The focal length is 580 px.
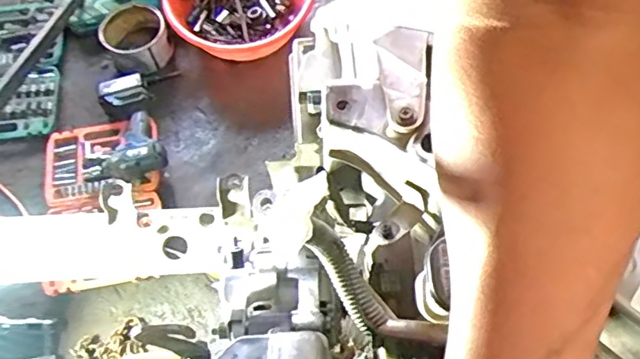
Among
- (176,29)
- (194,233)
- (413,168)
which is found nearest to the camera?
(413,168)

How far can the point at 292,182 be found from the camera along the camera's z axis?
2.064 feet

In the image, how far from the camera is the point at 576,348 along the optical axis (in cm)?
29.3

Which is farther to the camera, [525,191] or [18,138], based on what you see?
[18,138]

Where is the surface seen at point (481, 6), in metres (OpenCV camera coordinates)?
(0.075, -0.080, 0.272)

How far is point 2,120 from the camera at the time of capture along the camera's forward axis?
128.3cm

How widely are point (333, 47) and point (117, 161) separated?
29.96 inches

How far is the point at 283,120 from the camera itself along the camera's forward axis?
4.483ft

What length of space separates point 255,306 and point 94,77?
1.04 m

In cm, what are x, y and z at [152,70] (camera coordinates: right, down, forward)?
(-39.3, -25.8, 137.5)

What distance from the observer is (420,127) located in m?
0.41

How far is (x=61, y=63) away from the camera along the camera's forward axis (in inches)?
53.58

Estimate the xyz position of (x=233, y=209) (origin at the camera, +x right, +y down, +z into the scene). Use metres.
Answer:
(-0.137, 0.048, 0.930)

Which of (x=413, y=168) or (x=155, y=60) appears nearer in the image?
(x=413, y=168)

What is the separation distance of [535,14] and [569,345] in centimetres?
16.2

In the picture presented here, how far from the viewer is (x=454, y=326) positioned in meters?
0.33

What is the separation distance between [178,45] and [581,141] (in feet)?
4.09

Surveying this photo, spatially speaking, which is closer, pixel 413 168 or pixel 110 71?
pixel 413 168

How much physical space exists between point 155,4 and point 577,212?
1307mm

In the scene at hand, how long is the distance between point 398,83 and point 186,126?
994 millimetres

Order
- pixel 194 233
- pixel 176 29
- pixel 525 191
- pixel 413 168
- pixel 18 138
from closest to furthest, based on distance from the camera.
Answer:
pixel 525 191
pixel 413 168
pixel 194 233
pixel 18 138
pixel 176 29

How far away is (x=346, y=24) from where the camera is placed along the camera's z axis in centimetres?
57.2

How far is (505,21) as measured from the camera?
10.65 inches
